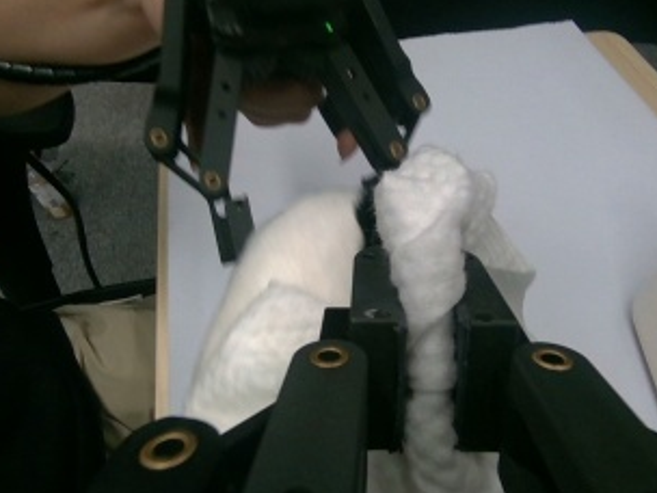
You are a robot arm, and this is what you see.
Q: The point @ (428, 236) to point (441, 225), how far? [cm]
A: 0.4 cm
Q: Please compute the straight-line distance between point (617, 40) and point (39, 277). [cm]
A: 79.8 cm
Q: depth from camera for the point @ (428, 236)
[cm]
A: 8.4 cm
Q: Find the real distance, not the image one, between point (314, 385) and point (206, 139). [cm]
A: 12.1 cm
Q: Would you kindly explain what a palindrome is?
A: A palindrome is a word or phrase that reads the same forwards and backwards, such as "level".
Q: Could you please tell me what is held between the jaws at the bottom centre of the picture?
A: A twisted piece of soft white material
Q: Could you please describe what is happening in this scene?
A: A black gripper in the foreground is holding a twisted piece of soft white material above a white surface. Another black gripper device reaches in from the top, with a person's hand and forearm visible near it. More white material lies on the surface, and a grey floor can be seen to the left.
